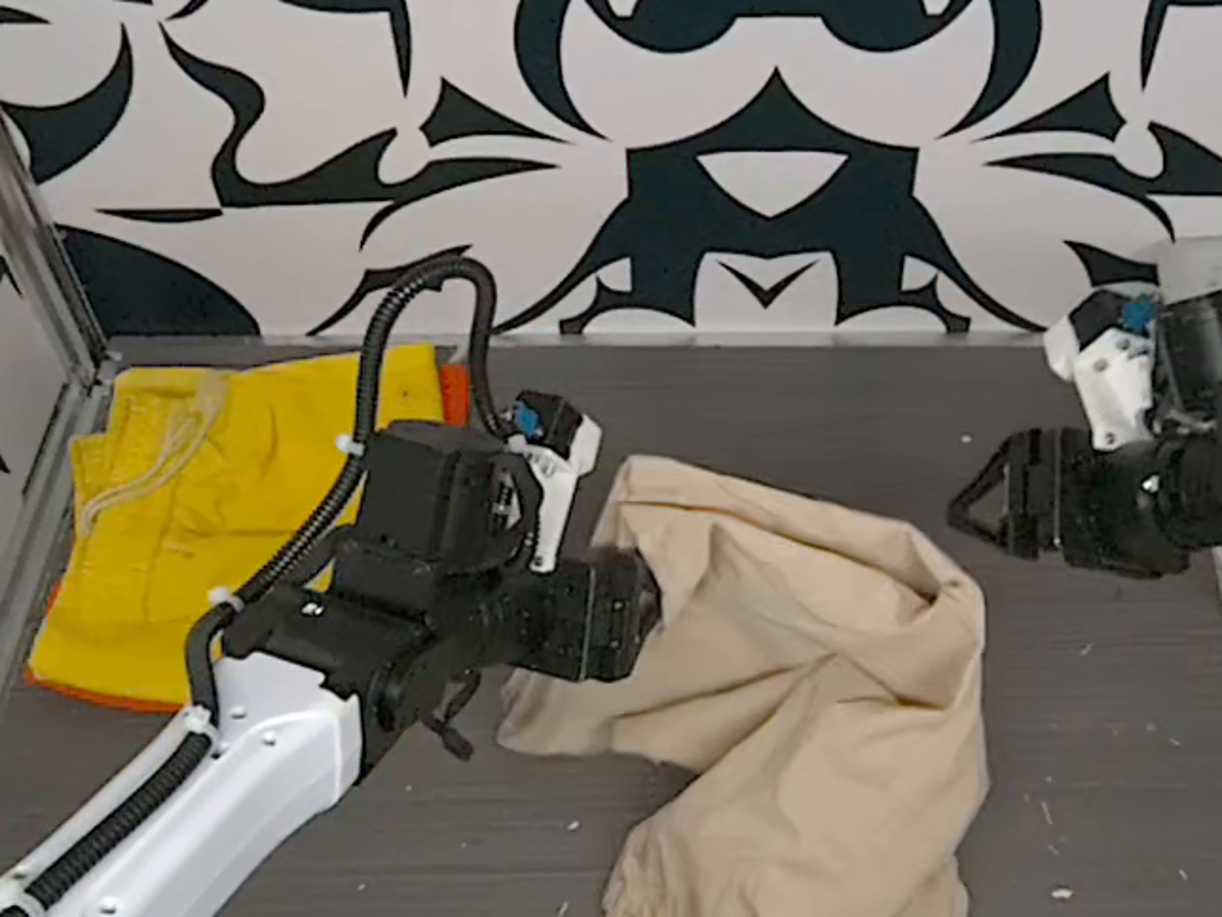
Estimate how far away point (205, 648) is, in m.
0.60
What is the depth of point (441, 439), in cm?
67.8
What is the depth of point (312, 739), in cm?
56.1
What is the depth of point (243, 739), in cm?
55.0
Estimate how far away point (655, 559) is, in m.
0.78
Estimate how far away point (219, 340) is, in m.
1.29
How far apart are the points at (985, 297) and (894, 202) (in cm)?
13.8
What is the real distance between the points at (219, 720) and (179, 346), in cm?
78.2
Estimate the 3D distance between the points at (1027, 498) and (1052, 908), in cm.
32.9
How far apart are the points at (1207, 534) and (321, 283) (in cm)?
82.1
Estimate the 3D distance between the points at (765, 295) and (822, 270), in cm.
5.5
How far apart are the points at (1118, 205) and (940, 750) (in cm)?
57.1
